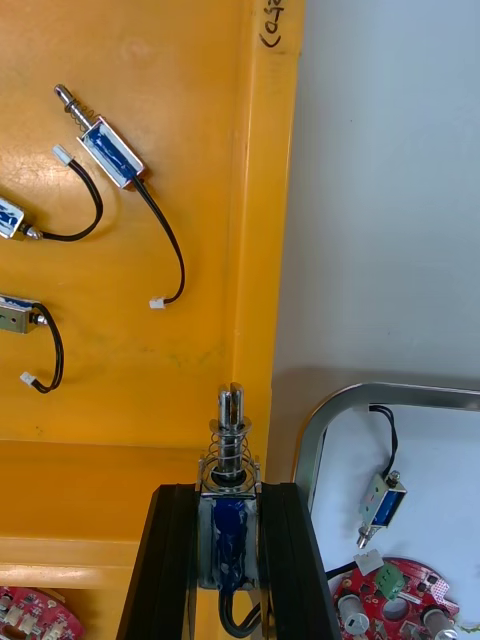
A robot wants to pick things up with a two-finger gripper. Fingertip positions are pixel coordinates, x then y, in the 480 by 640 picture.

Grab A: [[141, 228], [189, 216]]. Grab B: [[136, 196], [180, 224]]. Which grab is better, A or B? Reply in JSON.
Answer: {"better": "A", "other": "too_narrow"}

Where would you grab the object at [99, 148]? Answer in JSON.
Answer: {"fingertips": [[136, 221], [181, 199]]}

